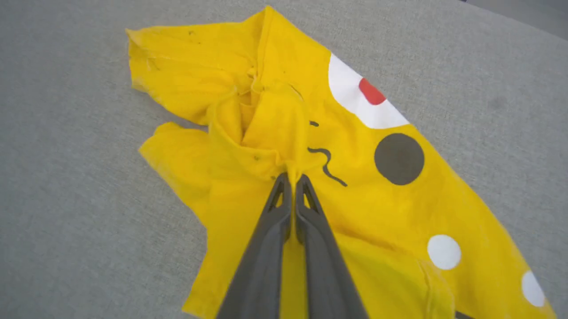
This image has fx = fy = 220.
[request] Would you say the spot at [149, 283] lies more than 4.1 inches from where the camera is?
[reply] Yes.
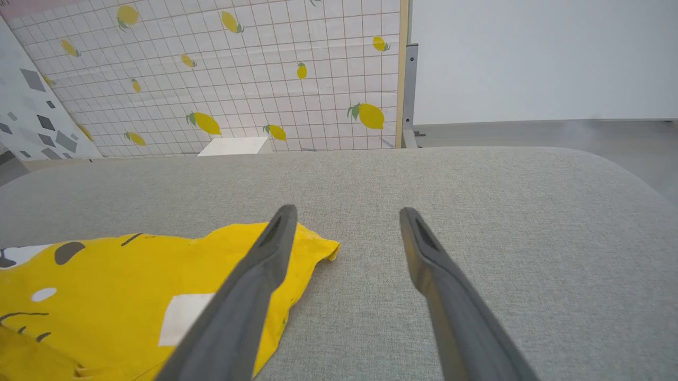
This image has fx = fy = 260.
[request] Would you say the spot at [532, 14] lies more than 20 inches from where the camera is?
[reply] Yes.
